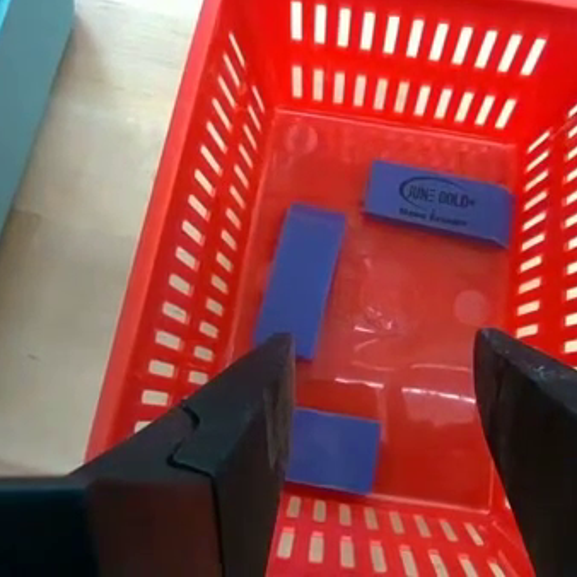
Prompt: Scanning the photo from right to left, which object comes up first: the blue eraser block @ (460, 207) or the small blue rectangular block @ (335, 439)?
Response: the blue eraser block

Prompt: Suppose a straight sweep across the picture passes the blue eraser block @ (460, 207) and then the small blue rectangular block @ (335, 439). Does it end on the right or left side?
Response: left

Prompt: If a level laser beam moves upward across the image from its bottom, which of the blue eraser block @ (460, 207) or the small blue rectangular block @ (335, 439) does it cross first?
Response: the small blue rectangular block

